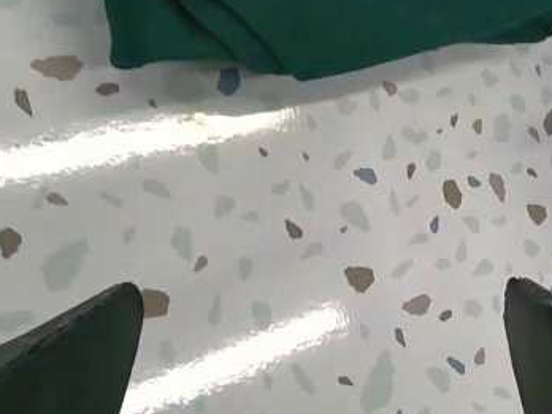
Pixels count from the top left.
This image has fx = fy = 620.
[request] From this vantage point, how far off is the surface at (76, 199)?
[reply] approximately 11.3 in
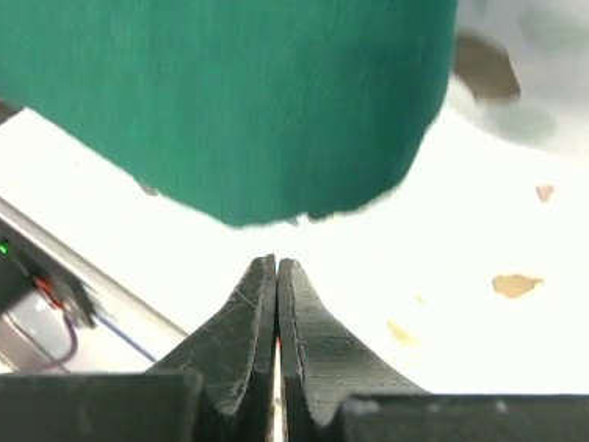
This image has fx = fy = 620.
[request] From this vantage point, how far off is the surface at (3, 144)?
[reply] approximately 17.2 in
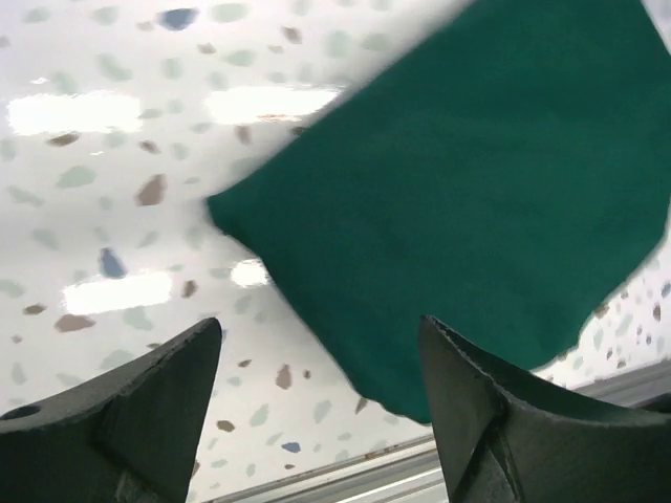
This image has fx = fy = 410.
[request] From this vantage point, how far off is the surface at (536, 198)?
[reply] approximately 10.5 in
